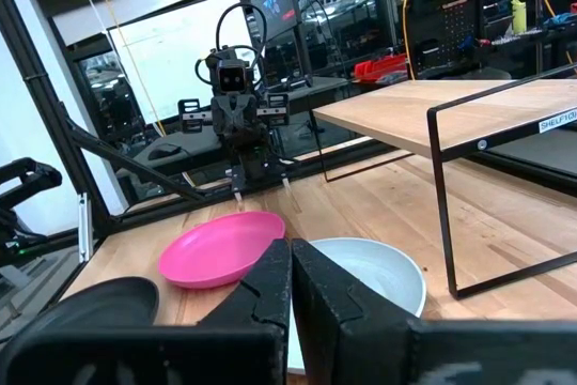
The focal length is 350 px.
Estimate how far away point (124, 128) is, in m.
3.549
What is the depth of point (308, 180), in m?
0.754
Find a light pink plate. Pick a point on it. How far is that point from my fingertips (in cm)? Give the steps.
Where the fingertips would meet: at (291, 251), depth: about 10.9 cm
Light pink plate: at (214, 252), depth: about 55.1 cm
Ahead = object depth - fingertip depth = 55.1 - 10.9 = 44.2 cm
Right of the fingertips: about -8.0 cm
Down from the fingertips: about 7.7 cm
Straight-line distance = sqrt(ahead^2 + right^2 + down^2) = sqrt(44.2^2 + (-8.0)^2 + 7.7^2) = 45.6 cm
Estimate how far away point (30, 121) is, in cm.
265.6
